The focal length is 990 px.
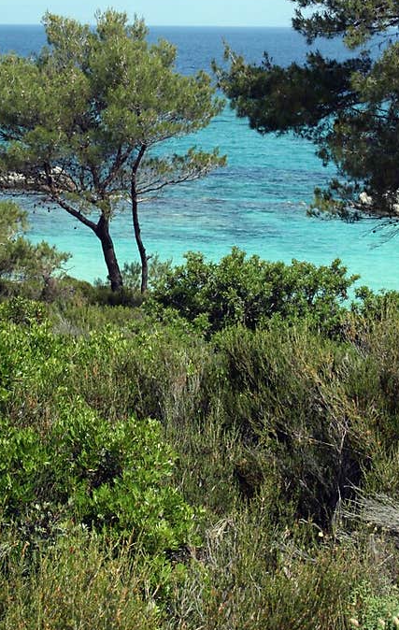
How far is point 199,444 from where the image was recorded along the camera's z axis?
7326mm

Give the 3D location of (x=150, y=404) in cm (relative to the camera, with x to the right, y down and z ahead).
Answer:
(-39, 71, 801)

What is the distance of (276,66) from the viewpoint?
1577 cm

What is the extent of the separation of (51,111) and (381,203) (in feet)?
33.8

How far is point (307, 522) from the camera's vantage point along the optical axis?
6.63 metres

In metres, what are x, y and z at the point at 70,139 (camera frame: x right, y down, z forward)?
(-2.92, -3.98, 22.46)

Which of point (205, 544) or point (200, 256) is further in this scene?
point (200, 256)

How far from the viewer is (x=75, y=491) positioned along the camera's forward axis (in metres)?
5.93

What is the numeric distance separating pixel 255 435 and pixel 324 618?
8.65ft

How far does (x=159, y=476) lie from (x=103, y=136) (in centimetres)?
1743

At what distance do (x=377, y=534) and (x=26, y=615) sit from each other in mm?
2679

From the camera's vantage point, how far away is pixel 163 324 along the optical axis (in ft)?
41.0

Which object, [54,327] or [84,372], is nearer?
[84,372]

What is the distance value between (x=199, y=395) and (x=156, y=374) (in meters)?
0.39

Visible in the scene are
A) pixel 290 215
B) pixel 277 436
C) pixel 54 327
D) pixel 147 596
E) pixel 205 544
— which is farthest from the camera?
pixel 290 215

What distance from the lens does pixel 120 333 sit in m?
9.69

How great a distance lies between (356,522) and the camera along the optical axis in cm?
662

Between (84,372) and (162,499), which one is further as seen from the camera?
(84,372)

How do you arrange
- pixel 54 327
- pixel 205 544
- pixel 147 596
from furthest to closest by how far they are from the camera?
pixel 54 327, pixel 205 544, pixel 147 596

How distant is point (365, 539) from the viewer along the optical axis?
633 cm

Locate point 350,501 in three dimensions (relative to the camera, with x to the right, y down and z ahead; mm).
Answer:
(1044, 1281, 6834)

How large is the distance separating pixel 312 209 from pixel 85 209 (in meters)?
8.61

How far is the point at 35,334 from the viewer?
8562 mm
